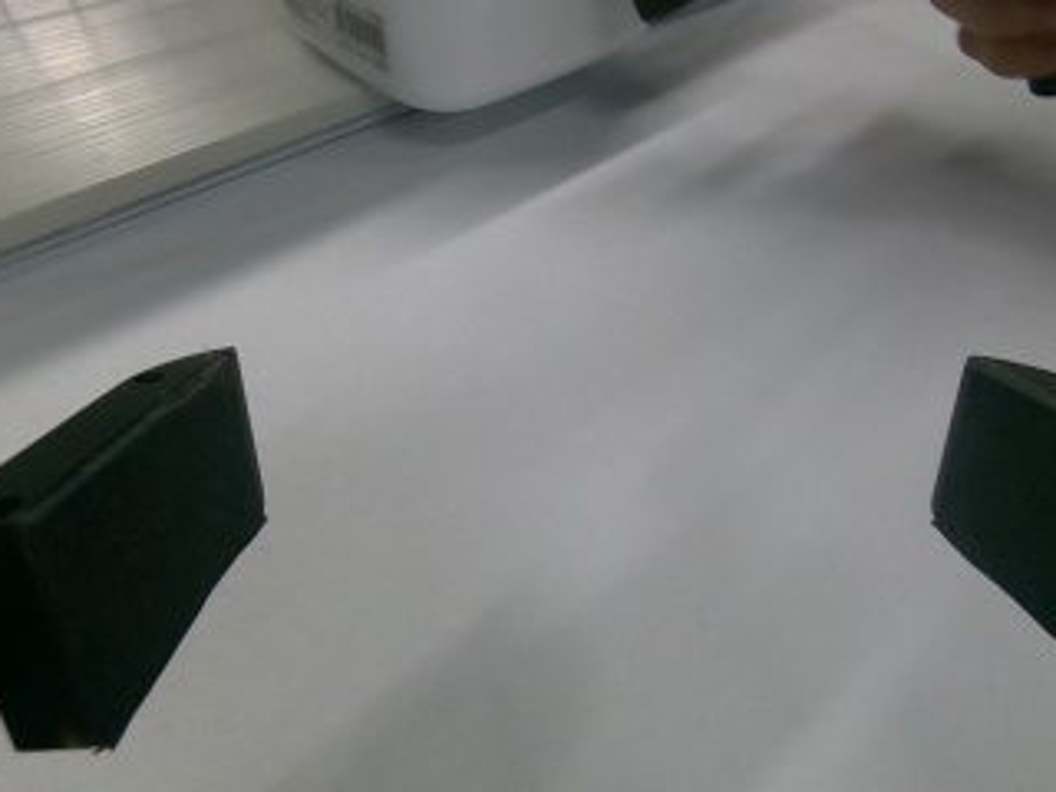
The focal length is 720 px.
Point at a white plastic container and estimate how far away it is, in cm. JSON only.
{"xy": [460, 41], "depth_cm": 21.2}
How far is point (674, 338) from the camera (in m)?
0.20
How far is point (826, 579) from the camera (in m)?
0.15
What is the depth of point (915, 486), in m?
0.17
